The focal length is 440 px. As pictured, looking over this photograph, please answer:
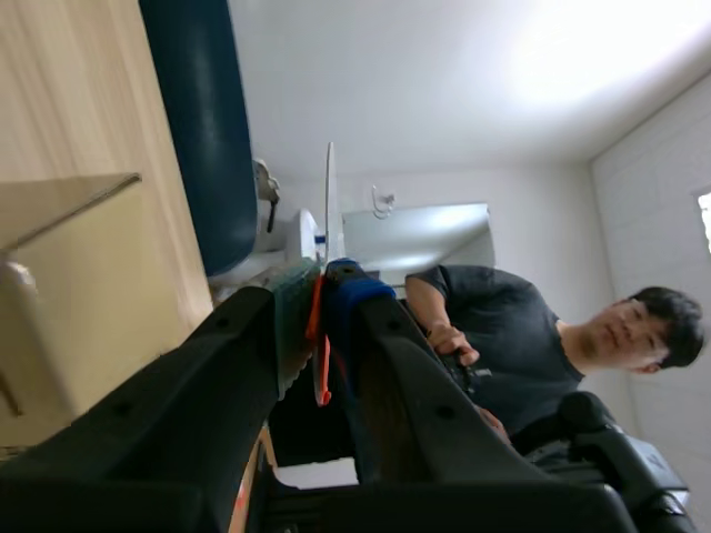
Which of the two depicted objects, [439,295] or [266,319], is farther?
[439,295]

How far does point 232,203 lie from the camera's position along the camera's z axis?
0.610 metres

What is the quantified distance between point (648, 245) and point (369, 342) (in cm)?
273.8

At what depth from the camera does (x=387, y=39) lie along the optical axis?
1.523 m

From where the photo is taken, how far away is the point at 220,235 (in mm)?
607

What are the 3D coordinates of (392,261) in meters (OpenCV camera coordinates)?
(0.237, -0.019, 3.394)

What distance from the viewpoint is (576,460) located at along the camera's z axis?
84.9 cm

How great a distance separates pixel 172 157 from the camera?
50.8cm

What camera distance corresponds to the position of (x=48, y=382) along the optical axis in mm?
135

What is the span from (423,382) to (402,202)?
2.770 meters

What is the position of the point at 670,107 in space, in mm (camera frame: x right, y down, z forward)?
(1512, -770, 2104)

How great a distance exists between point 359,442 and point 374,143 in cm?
167.6

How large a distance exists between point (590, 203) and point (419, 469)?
10.172ft

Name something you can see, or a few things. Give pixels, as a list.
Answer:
- pale-blue round paddle (330, 205)

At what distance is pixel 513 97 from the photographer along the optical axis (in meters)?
1.981

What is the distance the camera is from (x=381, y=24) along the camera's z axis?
4.759 feet

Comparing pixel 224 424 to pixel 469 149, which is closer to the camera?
pixel 224 424

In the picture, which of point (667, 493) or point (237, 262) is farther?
point (667, 493)
